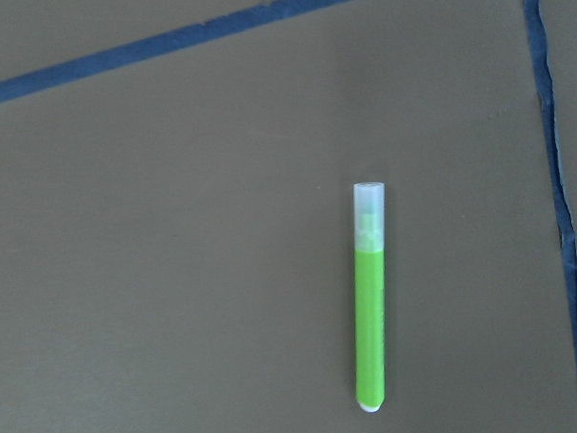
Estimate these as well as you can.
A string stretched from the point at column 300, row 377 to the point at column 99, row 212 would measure 0.14 m.
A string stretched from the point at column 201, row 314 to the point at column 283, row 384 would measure 0.06 m.
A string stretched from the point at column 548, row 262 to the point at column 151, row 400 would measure 0.24 m.
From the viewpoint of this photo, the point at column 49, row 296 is 0.24 m away.
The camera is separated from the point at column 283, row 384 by 0.25 m.
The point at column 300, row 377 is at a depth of 0.25 m.
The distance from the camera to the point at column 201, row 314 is 0.24 m.
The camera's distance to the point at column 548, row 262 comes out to 0.25 m.
